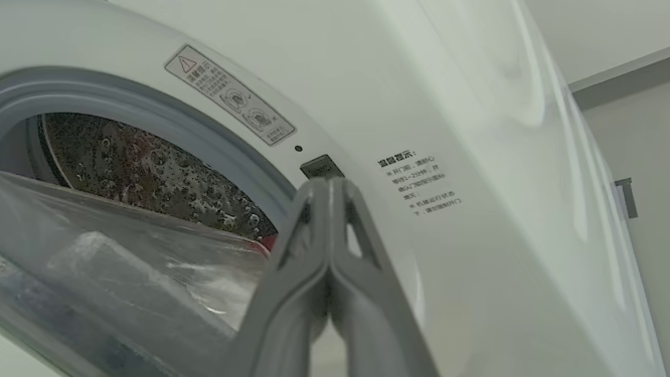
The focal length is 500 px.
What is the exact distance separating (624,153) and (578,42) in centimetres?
19.6

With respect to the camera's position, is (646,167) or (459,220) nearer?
(459,220)

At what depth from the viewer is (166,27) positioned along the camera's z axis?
0.770ft

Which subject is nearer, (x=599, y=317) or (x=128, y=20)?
(x=128, y=20)

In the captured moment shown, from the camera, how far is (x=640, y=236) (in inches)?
27.20

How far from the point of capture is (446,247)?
29.8 cm

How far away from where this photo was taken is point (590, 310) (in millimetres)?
330

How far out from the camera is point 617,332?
1.265ft

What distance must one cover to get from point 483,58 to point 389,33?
0.433 feet

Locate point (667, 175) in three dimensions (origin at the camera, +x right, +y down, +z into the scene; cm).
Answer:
(48.5, -2.0, 73.5)

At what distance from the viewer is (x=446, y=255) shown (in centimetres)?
30.3

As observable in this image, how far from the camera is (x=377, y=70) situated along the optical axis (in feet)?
0.761

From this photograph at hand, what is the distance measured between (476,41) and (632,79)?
2.348ft

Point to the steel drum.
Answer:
(141, 171)

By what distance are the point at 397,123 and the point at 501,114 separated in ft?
0.340

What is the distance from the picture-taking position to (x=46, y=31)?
25.9 centimetres

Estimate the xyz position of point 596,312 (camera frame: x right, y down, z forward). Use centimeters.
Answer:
(17.8, 8.4, 34.4)
